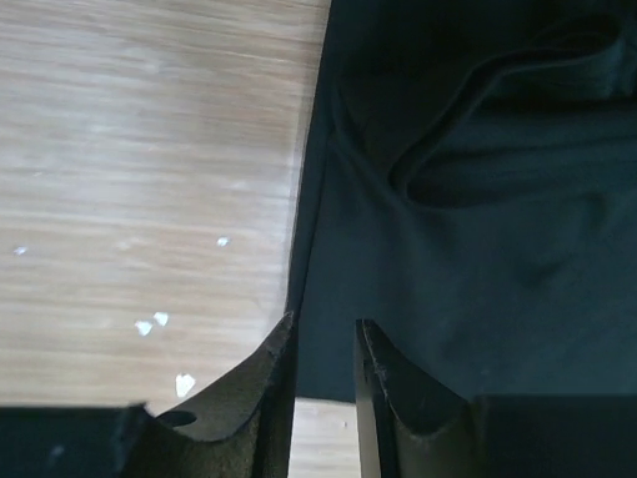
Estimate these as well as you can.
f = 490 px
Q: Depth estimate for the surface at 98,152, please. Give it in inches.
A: 7.3in
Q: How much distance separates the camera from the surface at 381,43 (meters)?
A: 0.166m
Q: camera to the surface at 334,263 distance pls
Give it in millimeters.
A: 203mm
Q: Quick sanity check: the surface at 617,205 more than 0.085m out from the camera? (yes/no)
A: yes
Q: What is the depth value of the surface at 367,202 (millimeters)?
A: 185mm
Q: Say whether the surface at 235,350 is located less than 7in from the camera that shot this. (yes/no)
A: no
